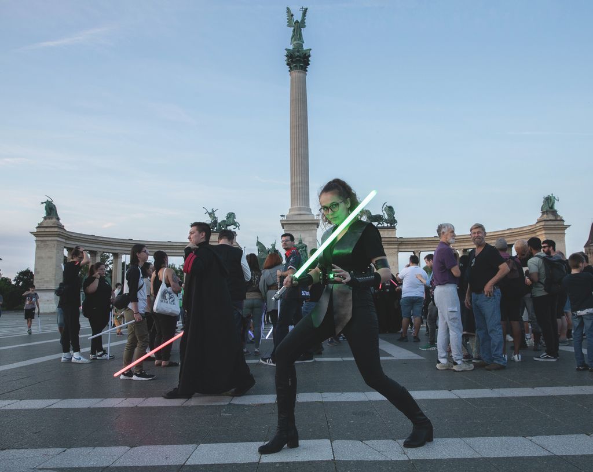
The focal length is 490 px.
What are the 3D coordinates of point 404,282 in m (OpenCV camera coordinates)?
(2.58, 1.12, 11.73)

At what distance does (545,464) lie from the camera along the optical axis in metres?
3.17

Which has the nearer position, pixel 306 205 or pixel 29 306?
pixel 29 306

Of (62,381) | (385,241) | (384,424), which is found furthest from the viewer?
(385,241)

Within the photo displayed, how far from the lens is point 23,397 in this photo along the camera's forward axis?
18.7ft

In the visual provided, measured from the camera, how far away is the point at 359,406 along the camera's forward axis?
490 centimetres

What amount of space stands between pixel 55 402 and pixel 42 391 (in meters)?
0.80

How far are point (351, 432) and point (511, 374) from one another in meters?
3.72

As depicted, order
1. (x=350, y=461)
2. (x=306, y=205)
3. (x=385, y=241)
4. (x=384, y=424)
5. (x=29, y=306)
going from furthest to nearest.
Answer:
(x=385, y=241)
(x=306, y=205)
(x=29, y=306)
(x=384, y=424)
(x=350, y=461)

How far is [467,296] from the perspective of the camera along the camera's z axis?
7719 millimetres

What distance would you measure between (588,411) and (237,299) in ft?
16.9

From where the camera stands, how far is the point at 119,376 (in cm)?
721

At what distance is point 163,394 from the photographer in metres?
5.86

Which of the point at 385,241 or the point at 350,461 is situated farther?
the point at 385,241

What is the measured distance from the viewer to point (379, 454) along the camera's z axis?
3414 mm

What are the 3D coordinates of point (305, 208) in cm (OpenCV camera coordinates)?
(63, -192, 3466)

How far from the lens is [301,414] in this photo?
4602 mm

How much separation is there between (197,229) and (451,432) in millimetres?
3414

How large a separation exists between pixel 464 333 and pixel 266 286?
3680mm

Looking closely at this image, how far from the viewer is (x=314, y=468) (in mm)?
3156

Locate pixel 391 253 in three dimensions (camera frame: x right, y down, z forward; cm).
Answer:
(1032, 189, 5353)

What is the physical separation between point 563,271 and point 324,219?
254 inches

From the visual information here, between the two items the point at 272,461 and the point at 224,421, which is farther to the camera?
the point at 224,421
